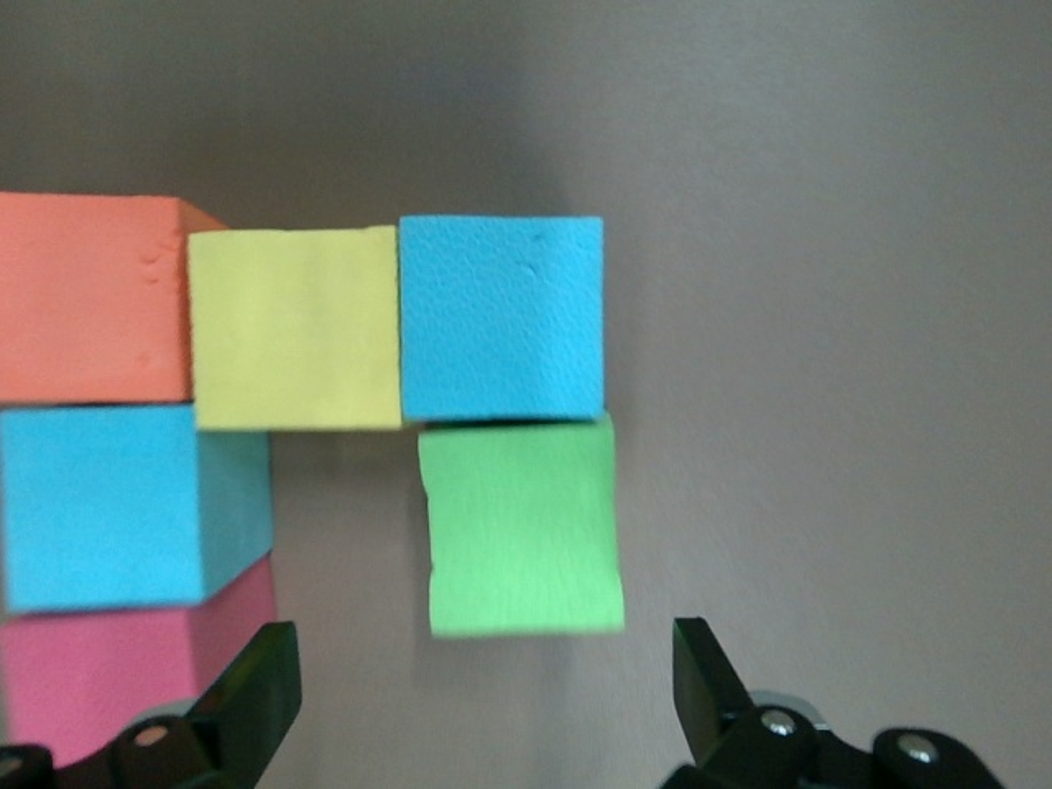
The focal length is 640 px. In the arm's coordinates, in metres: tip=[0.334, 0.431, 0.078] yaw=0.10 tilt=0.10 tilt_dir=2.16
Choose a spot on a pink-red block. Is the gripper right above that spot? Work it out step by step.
Pink-red block: pixel (115, 676)
Spot straight below the gripper: (497, 593)
Error right in the image: about -0.114 m
Error up in the image: about -0.023 m
Image right, in the arm's axes = (cos(yaw), sin(yaw)) = (cos(0.10), sin(0.10)) = (0.995, 0.100)
Image up, in the arm's axes = (-sin(yaw), cos(yaw)) = (-0.100, 0.995)
Move = error right * image right + error up * image up = -0.114 * (0.995, 0.100) + (-0.023) * (-0.100, 0.995) = (-0.111, -0.034) m
Target = tip + move = (0.334, 0.431) + (-0.111, -0.034) = (0.223, 0.397) m
Distance to move = sqrt((-0.111)^2 + (-0.034)^2) = 0.116 m
Lined up (within 0.02 m)? 0.116 >= 0.02, so no
